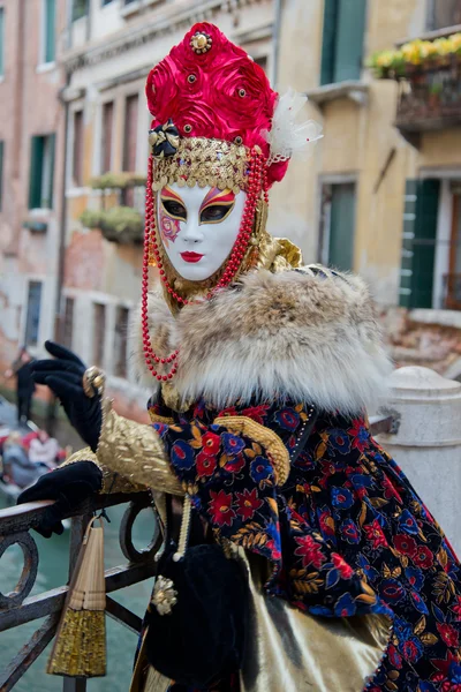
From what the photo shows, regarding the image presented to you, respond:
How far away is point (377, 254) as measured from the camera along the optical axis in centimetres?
818

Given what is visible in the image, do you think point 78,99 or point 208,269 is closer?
point 208,269

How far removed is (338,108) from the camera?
8.48m

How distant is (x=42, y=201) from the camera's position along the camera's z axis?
50.5 ft

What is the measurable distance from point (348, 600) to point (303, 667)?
6.4 inches

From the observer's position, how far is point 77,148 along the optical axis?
14.1 m

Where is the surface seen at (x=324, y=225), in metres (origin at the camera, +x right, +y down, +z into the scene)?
(1.02, -1.31, 8.93)

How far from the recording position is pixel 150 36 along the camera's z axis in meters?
11.6

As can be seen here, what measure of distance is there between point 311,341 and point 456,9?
669 cm

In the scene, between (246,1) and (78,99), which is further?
(78,99)

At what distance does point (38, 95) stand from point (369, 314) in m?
14.6

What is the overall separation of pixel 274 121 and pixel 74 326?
12530 mm

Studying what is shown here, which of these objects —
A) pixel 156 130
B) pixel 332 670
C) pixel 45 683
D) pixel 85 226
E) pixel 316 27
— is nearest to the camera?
pixel 332 670

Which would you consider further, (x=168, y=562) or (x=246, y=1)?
(x=246, y=1)

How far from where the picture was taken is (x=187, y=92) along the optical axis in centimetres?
190

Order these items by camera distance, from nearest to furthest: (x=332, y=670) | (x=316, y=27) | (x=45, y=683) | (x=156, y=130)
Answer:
(x=332, y=670), (x=156, y=130), (x=45, y=683), (x=316, y=27)

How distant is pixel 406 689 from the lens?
171 cm

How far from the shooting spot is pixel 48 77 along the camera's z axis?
48.8 feet

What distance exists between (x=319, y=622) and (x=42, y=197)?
48.3 feet

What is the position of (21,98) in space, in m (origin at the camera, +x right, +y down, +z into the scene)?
(-3.97, -4.70, 15.63)

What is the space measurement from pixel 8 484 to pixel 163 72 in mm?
8954

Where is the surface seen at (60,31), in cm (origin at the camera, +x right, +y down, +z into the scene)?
(-296, -547, 1434)

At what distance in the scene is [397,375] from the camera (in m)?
2.92
